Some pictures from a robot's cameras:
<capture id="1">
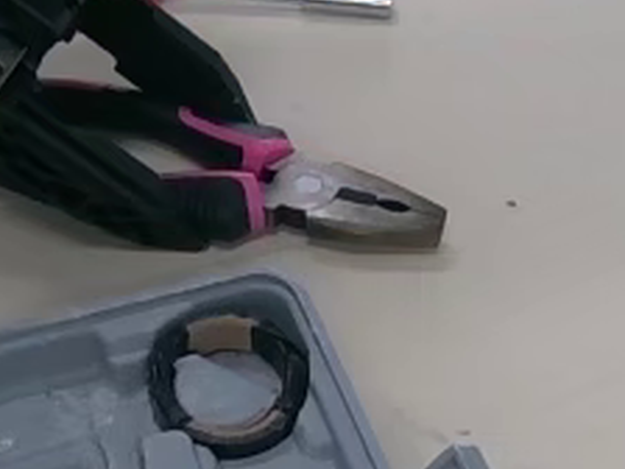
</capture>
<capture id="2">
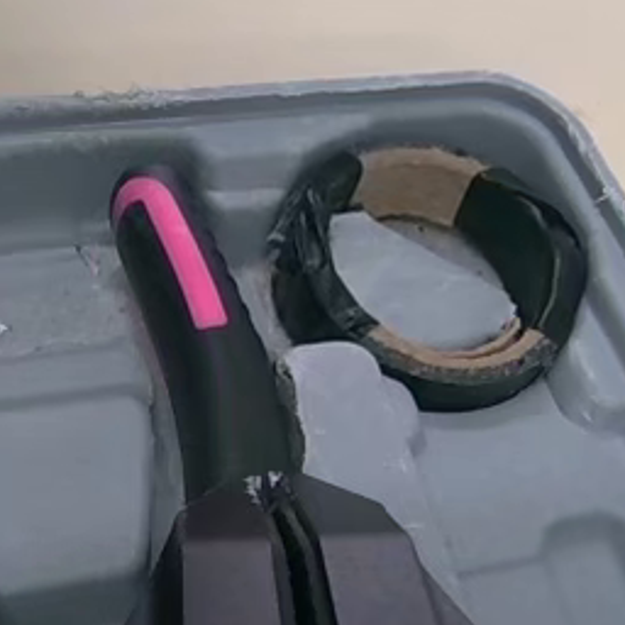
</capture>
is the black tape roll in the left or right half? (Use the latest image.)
right

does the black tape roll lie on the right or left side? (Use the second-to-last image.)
left

